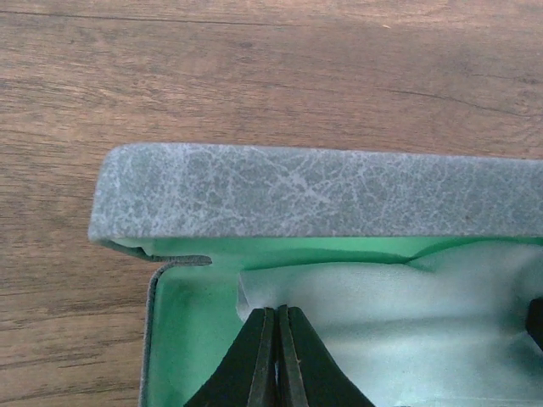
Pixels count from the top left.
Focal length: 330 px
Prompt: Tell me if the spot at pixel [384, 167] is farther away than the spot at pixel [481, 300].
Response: Nope

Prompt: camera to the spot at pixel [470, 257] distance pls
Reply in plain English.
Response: In camera coordinates, the spot at pixel [470, 257] has a depth of 5.2 inches.

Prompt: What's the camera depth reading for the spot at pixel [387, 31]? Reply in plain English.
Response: In this image, the depth of the spot at pixel [387, 31] is roughly 7.4 inches.

